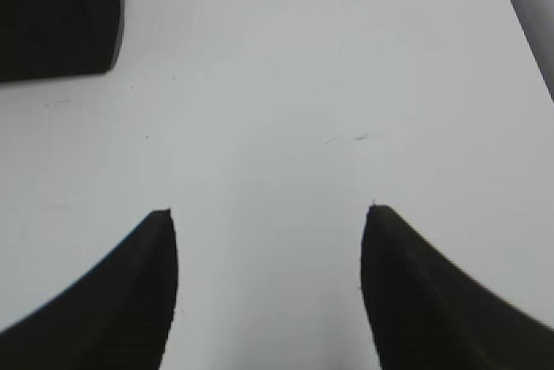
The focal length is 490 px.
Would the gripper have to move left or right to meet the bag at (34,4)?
Left.

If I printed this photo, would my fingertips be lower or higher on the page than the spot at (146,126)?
Lower.

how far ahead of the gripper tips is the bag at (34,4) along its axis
Approximately 288 millimetres.

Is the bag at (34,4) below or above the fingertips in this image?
Above.

